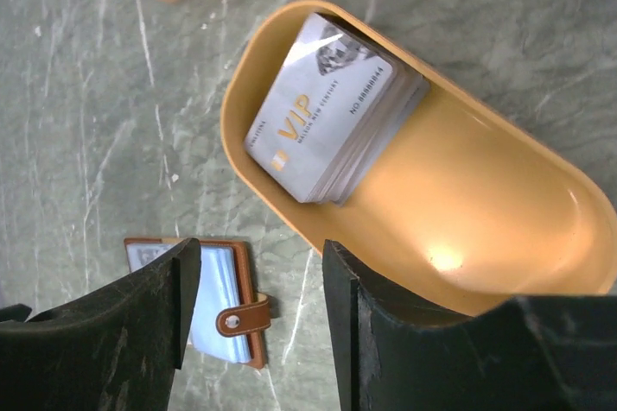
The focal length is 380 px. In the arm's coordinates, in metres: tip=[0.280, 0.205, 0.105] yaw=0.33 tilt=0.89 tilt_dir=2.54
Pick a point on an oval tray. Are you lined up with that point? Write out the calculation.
Oval tray: at (473, 218)
Spot straight below the gripper: (358, 211)
Gap right in the image ≈ 0.062 m
Gap up in the image ≈ 0.004 m
Image right, in the arm's axes = (cos(yaw), sin(yaw)) = (cos(0.33), sin(0.33)) = (0.946, 0.324)
Image up, in the arm's axes = (-sin(yaw), cos(yaw)) = (-0.324, 0.946)
Move = gap right * image right + gap up * image up = 0.062 * (0.946, 0.324) + 0.004 * (-0.324, 0.946) = (0.057, 0.024) m
Target = tip + move = (0.280, 0.205) + (0.057, 0.024) = (0.337, 0.229) m
Distance to move = sqrt(0.057^2 + 0.024^2) = 0.062 m
Lined up (within 0.02 m)? 0.062 >= 0.02, so no
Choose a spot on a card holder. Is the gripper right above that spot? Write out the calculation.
Card holder: at (232, 317)
Spot straight below the gripper: (358, 211)
Gap right in the image ≈ -0.080 m
Gap up in the image ≈ -0.083 m
Image right, in the arm's axes = (cos(yaw), sin(yaw)) = (cos(0.33), sin(0.33)) = (0.946, 0.324)
Image up, in the arm's axes = (-sin(yaw), cos(yaw)) = (-0.324, 0.946)
Move = gap right * image right + gap up * image up = -0.080 * (0.946, 0.324) + (-0.083) * (-0.324, 0.946) = (-0.049, -0.104) m
Target = tip + move = (0.280, 0.205) + (-0.049, -0.104) = (0.231, 0.101) m
Distance to move = sqrt((-0.049)^2 + (-0.104)^2) = 0.115 m
Lined up (within 0.02 m)? 0.115 >= 0.02, so no
